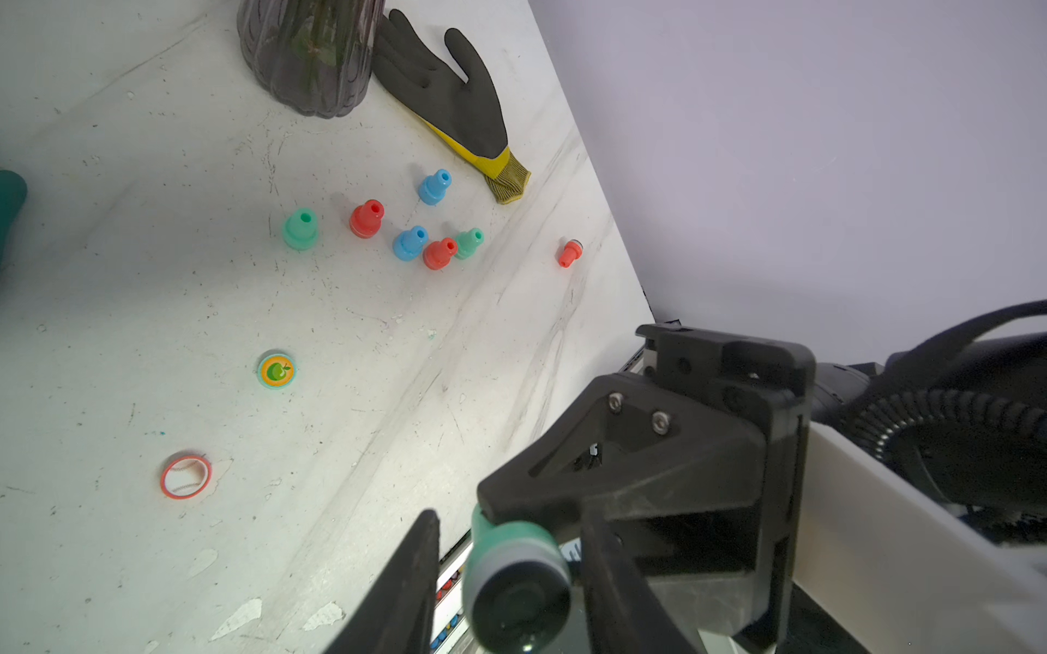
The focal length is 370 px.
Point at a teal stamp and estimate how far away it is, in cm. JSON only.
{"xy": [514, 573], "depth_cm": 8.2}
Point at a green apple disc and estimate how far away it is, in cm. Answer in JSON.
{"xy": [276, 369], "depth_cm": 29.4}
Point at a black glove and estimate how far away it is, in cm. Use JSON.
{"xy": [447, 97], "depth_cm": 42.9}
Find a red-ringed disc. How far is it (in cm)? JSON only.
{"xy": [186, 475], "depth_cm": 24.7}
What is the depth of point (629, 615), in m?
0.064
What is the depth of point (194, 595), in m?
0.245
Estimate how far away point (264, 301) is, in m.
0.299
